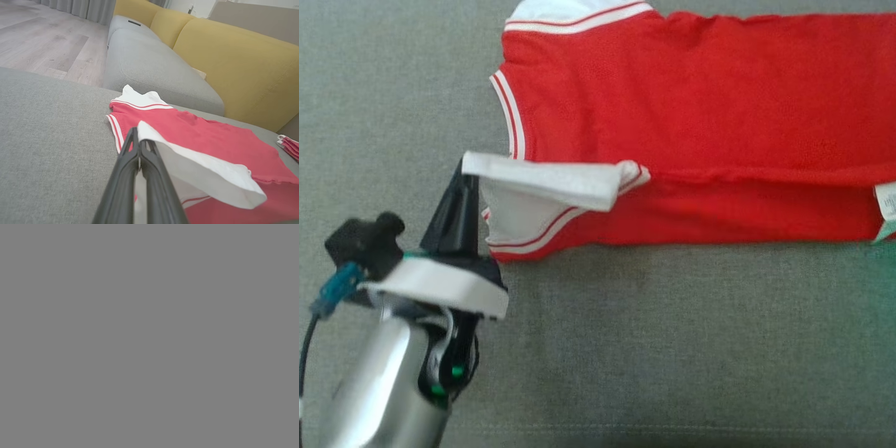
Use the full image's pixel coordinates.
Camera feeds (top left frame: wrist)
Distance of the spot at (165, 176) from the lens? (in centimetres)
about 6.8 cm
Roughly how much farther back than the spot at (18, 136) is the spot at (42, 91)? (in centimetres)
about 9.4 cm
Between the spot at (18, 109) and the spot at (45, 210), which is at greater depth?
the spot at (18, 109)
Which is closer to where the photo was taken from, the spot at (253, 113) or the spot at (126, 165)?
the spot at (126, 165)
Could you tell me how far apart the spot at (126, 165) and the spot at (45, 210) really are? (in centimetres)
about 12.6 cm
